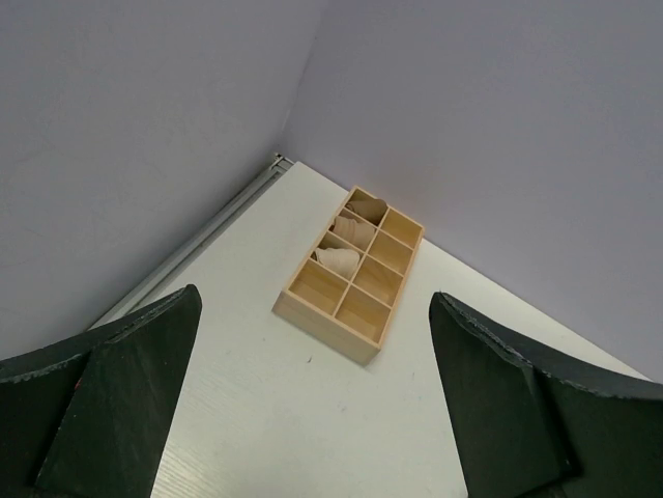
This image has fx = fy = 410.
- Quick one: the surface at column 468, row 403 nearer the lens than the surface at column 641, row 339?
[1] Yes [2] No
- 1
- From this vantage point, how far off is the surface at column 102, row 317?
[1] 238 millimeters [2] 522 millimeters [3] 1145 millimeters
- 2
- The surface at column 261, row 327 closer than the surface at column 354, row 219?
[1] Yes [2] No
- 1
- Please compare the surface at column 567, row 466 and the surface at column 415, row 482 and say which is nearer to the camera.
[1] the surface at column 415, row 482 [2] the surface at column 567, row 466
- 2
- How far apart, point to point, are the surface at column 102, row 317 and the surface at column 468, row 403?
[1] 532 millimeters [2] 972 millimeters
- 1
